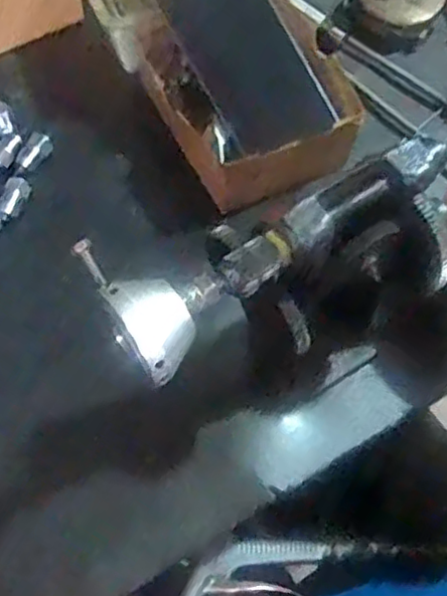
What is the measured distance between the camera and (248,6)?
0.524m

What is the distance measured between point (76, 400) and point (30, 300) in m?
0.086

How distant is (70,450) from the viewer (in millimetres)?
449

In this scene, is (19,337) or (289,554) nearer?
(19,337)

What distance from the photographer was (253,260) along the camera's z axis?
324 mm

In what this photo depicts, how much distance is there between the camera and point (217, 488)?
43.7cm

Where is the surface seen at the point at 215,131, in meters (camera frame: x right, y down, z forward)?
(-0.007, -0.123, 0.513)

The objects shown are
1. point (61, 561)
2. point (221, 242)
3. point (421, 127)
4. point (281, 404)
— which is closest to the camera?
point (221, 242)

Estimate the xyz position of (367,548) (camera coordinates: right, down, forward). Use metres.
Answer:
(0.122, 0.211, 0.532)

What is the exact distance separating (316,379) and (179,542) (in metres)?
0.153

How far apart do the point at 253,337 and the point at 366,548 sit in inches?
8.40

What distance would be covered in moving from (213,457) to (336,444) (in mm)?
89

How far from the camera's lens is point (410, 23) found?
63.6 centimetres

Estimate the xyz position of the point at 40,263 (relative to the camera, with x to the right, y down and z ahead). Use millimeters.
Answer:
(-140, -25, 497)

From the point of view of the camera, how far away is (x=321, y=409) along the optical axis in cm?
46.9

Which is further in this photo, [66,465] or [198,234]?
[198,234]

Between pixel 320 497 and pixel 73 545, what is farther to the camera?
pixel 320 497

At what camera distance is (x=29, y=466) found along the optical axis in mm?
442

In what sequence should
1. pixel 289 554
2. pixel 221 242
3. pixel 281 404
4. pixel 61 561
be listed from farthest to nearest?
pixel 289 554 → pixel 281 404 → pixel 61 561 → pixel 221 242

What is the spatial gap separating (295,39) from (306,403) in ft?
0.916

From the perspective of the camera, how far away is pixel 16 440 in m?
0.449

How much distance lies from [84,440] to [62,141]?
0.264 metres

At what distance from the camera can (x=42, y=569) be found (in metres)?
0.411
